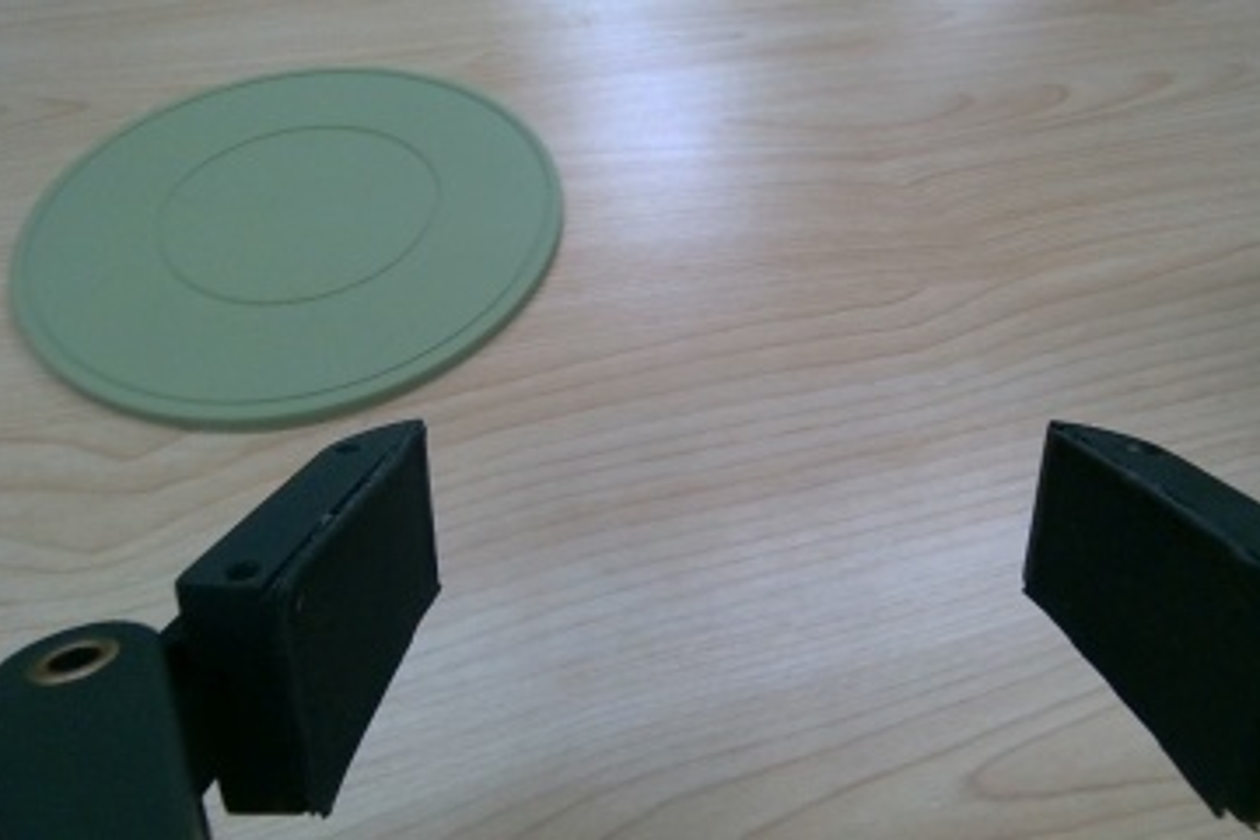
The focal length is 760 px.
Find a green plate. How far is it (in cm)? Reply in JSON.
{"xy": [292, 243], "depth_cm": 22.4}
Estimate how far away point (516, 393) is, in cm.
20.2
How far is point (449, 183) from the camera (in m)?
0.243
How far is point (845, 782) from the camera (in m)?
0.151
